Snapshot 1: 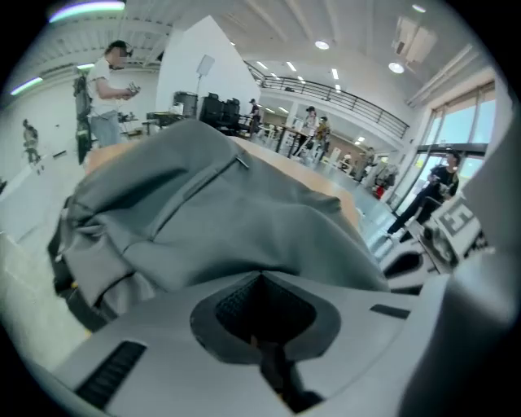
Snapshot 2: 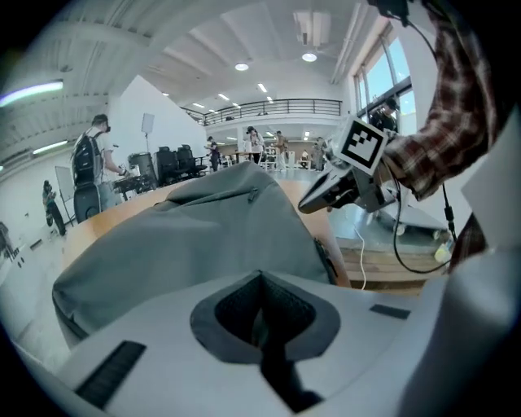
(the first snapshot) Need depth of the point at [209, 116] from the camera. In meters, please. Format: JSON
{"value_m": 2.59}
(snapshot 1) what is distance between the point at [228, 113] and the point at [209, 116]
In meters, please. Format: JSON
{"value_m": 0.59}
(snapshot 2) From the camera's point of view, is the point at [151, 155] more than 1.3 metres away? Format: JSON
{"value": true}
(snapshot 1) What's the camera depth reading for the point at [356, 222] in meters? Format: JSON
{"value_m": 0.42}
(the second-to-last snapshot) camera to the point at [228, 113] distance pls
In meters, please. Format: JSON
{"value_m": 2.86}
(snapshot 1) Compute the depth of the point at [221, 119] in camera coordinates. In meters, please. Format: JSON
{"value_m": 2.98}
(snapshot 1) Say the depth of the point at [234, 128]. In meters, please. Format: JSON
{"value_m": 3.17}
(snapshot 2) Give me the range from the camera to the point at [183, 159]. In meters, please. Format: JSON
{"value_m": 3.10}
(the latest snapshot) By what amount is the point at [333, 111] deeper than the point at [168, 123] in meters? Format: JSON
{"value_m": 1.30}
